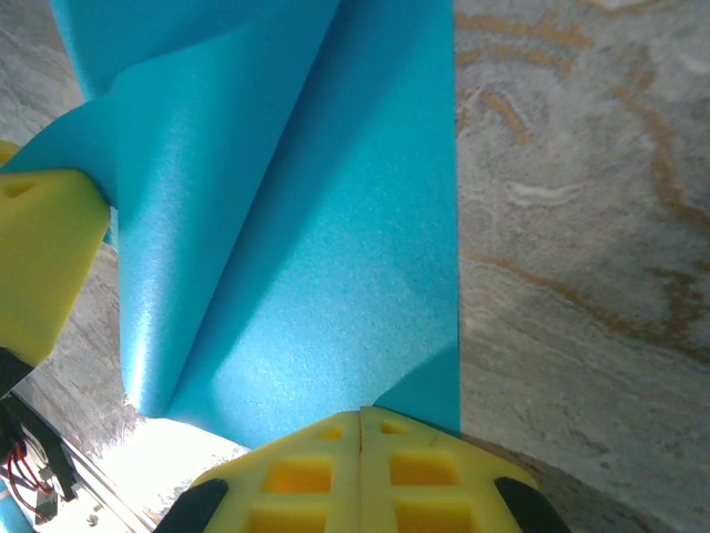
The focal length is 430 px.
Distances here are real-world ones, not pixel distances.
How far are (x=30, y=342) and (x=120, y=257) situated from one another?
0.026 meters

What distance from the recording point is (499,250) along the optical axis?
0.203ft

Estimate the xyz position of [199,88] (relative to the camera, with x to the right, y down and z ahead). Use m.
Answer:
(-0.025, -0.029, 0.069)

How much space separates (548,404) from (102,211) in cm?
10.2

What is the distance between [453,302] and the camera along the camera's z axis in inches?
2.73

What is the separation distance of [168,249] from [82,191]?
2.4 cm

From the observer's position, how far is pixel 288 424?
0.112 meters

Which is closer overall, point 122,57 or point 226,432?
point 122,57

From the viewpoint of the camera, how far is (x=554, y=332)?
6.2 centimetres

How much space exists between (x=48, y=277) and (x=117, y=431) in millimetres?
160

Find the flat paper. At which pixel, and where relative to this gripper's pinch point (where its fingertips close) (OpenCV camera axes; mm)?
(311, 244), offset (-10, -40, -11)

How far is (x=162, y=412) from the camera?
148 millimetres

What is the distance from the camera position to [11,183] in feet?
0.284

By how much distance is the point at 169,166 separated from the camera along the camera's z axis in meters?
0.079

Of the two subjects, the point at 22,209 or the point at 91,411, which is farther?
the point at 91,411

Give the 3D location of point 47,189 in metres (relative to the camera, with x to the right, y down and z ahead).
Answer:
(-0.064, -0.016, 0.088)

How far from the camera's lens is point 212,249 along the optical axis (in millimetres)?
92

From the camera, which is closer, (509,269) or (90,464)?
(509,269)
